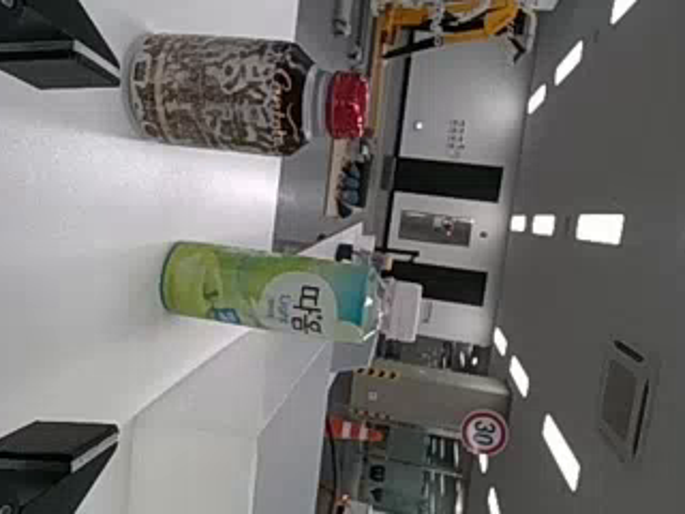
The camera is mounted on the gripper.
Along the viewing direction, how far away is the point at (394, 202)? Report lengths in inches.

I'd say 283.5in.

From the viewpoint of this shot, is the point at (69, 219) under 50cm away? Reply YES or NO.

YES.

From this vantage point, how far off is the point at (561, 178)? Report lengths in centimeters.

Approximately 500.8cm.

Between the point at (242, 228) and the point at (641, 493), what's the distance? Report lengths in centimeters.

roughly 350.9cm

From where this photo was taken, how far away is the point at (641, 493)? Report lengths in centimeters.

Maybe 291.2cm.

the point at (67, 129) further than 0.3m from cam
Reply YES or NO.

NO.

